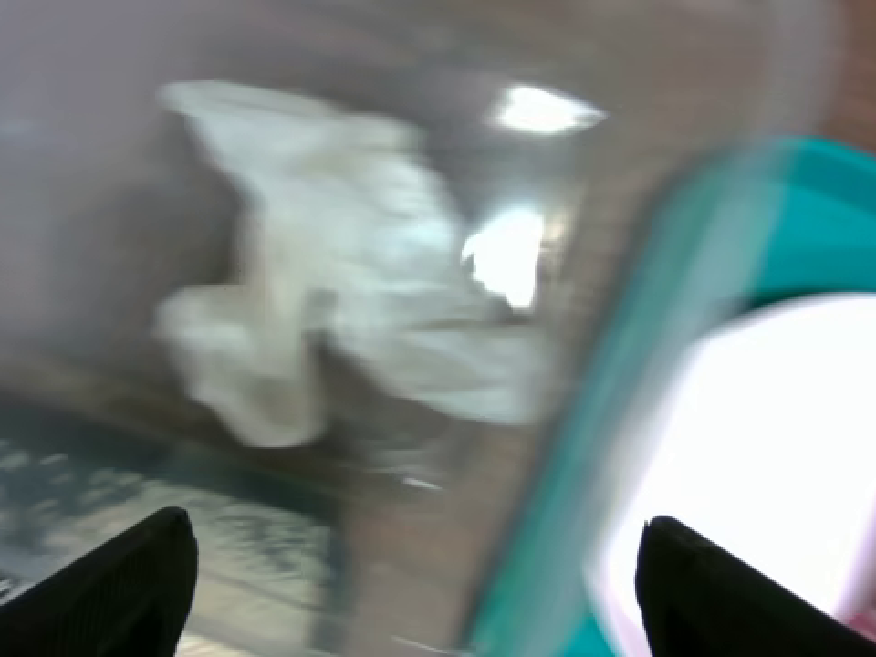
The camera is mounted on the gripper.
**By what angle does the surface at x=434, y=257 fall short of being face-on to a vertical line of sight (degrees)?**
10 deg.

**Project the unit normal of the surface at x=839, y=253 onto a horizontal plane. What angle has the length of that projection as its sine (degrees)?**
6 deg.

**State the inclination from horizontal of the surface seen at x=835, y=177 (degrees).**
48 deg.

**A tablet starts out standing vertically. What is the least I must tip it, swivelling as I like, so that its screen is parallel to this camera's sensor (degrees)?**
84 deg.

